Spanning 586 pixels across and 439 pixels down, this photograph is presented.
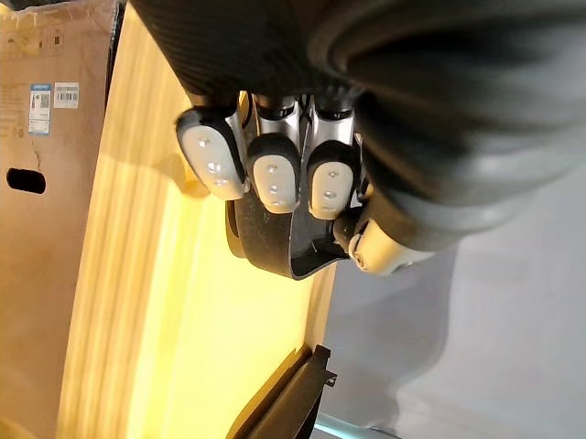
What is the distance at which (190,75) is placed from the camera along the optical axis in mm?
71

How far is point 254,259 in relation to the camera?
0.171 metres

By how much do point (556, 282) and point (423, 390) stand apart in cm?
44.5

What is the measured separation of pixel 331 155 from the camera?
0.090 m

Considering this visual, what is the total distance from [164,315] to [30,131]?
410 mm

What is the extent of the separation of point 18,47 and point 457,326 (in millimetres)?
1041

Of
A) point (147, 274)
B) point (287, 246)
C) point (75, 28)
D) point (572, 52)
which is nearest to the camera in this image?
point (572, 52)

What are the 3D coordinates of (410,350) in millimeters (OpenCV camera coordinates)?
(304, 347, 797)

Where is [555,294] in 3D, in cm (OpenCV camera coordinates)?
(62.3, 16.3, 69.3)

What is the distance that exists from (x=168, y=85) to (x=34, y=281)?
1.238ft

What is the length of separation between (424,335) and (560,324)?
318 mm

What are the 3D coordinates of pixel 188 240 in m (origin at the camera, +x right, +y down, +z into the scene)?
(-0.058, 0.005, 0.138)

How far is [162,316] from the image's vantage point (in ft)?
0.427

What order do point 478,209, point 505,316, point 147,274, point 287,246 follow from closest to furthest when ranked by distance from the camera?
point 478,209
point 147,274
point 287,246
point 505,316

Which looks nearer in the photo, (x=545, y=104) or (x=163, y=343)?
(x=545, y=104)

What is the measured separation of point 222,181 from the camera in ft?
0.335

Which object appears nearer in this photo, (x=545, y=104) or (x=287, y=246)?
(x=545, y=104)

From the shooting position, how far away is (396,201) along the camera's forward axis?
6.7cm

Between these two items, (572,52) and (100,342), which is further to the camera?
(100,342)

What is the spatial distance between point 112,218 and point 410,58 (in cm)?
14.0

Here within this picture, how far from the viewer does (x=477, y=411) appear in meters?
0.749

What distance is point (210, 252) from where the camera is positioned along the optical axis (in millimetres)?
158

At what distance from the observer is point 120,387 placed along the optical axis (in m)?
0.126
